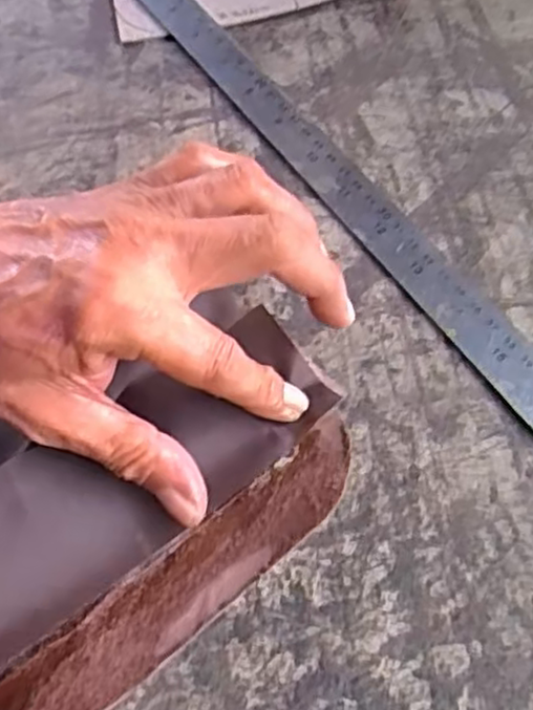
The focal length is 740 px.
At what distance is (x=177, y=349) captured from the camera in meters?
0.229

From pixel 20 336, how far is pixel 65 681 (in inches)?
4.15

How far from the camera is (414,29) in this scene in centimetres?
38.1

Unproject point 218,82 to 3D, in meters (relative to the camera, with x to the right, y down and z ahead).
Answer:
(-0.024, -0.137, 0.365)

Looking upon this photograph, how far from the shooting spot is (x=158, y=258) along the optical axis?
0.228m

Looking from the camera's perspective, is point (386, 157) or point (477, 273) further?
point (386, 157)

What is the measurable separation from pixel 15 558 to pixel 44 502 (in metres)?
0.018

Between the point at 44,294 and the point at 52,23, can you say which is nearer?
the point at 44,294

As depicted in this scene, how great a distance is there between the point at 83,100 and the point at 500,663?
30.3cm

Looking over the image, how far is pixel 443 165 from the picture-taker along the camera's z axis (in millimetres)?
331

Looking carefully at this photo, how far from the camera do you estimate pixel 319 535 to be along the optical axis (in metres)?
0.256

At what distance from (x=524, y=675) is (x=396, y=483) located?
0.232ft

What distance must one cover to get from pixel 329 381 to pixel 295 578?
0.072 metres

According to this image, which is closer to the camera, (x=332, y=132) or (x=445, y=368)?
(x=445, y=368)

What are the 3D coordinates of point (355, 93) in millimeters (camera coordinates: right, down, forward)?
(44, -130, 358)

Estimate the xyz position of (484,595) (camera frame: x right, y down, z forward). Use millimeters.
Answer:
(71, 78, 244)

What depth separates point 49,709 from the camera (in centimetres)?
23.4

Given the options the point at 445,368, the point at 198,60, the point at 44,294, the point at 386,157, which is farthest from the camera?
the point at 198,60

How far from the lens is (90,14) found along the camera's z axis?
1.304ft

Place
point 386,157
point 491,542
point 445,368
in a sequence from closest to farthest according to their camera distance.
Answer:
point 491,542 < point 445,368 < point 386,157

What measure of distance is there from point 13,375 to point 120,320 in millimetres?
39

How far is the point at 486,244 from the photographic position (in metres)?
0.310

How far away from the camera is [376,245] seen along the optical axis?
31.1cm
